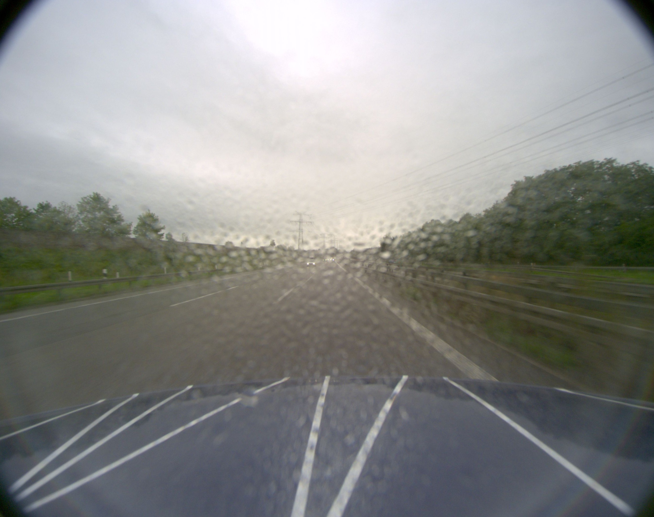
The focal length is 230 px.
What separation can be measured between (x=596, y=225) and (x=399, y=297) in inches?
1971

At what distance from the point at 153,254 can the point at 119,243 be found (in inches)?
170

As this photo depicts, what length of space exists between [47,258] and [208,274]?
51.7ft

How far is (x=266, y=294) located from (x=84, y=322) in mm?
6153

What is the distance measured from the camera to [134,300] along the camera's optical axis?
10.7m

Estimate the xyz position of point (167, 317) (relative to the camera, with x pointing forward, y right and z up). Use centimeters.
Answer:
(703, -491, -173)

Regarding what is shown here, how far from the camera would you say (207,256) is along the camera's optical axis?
4861 centimetres

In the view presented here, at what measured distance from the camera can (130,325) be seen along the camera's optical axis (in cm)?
632

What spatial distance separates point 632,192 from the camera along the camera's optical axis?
108 feet

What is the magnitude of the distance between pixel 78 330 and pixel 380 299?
364 inches

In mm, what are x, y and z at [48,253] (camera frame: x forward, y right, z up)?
(25013, -30524, 840)

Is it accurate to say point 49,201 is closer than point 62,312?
No

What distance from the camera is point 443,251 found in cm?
6811

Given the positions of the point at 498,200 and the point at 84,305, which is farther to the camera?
the point at 498,200

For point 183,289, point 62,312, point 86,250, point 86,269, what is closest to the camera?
point 62,312

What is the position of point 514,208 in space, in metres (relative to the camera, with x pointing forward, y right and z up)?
(46.27, 37.53, 10.54)

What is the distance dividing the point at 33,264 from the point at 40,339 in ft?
94.4

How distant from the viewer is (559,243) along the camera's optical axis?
37010 mm

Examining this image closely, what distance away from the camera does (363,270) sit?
26.1m

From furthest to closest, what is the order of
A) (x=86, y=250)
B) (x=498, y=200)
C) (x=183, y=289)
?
(x=498, y=200) → (x=86, y=250) → (x=183, y=289)

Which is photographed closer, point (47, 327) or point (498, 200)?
point (47, 327)

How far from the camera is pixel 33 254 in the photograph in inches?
938

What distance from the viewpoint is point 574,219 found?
3723 centimetres
